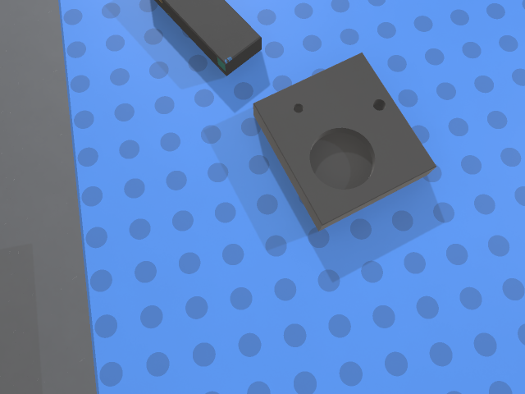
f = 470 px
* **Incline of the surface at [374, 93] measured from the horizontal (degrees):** 0
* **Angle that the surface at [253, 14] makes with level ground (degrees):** 0
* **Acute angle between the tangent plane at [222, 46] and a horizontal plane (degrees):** 0
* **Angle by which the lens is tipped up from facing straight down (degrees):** 16
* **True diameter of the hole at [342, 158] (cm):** 4
